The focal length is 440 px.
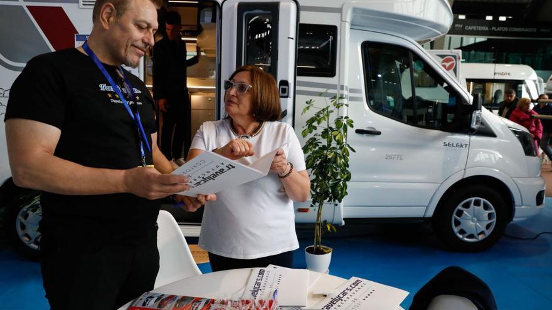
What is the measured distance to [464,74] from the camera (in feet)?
37.0

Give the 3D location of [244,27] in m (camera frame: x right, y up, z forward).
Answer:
(-0.24, 0.97, 3.30)

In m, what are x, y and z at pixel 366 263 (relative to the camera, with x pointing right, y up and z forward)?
(0.76, -0.91, 3.66)

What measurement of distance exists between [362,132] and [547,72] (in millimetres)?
13597

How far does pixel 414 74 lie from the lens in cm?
374

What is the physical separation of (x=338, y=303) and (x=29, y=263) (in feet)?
10.2

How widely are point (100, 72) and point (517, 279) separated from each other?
3.37m

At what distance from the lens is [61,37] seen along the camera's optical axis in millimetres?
3201

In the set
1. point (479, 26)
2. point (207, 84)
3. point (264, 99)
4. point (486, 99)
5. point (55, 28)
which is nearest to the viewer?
point (264, 99)

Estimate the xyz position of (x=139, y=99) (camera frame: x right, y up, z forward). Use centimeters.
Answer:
(-45, 18, 143)

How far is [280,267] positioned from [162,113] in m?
3.81

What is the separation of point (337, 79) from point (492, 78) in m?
9.29

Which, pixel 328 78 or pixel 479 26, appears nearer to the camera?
pixel 328 78

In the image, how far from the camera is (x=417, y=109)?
3.75 meters

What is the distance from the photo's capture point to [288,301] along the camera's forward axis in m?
1.26

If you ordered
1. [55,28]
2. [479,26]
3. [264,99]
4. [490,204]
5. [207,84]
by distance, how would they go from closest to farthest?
[264,99], [55,28], [490,204], [207,84], [479,26]

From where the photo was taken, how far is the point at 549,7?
46.4 ft

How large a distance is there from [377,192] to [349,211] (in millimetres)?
288

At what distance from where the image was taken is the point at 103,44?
1.29 meters

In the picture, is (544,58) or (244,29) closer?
(244,29)

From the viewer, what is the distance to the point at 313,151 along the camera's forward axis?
3318mm

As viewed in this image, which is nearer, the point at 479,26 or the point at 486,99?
the point at 486,99

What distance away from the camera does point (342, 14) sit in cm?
342
